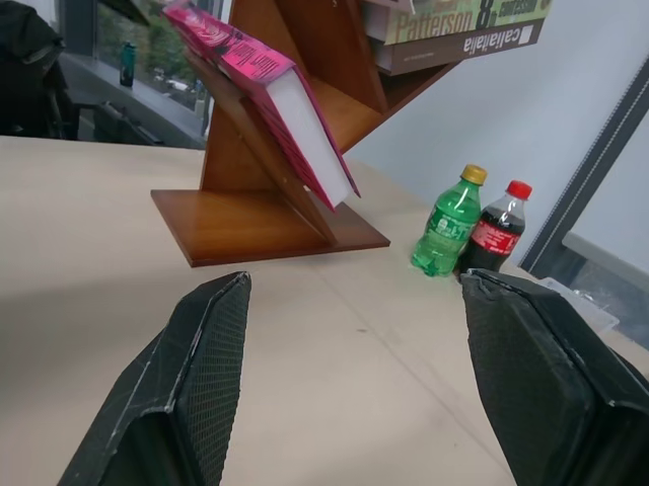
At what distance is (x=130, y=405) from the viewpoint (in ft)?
0.197

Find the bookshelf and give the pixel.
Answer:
(274, 222)

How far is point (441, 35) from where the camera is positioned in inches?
15.79

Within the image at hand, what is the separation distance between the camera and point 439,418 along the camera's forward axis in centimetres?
33.2

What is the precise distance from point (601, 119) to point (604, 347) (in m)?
0.846

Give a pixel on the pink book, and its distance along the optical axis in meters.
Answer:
[274,91], 0.307 meters

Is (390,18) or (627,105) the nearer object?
(390,18)

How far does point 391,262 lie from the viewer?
55.1 cm

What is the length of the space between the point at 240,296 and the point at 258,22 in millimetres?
469

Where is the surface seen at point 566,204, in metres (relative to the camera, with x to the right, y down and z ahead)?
(0.481, -0.073, 0.765)

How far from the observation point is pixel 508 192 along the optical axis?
522 mm

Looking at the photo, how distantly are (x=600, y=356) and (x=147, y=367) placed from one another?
0.241 ft

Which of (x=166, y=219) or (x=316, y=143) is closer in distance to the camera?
(x=316, y=143)

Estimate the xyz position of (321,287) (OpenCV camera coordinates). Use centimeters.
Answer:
(0.4, 5.1, 45.1)

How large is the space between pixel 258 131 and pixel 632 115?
0.696 meters

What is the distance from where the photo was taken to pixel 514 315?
0.075 m

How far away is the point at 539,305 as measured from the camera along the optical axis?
7.4cm

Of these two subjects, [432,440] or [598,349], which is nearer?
[598,349]

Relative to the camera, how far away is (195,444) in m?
0.063
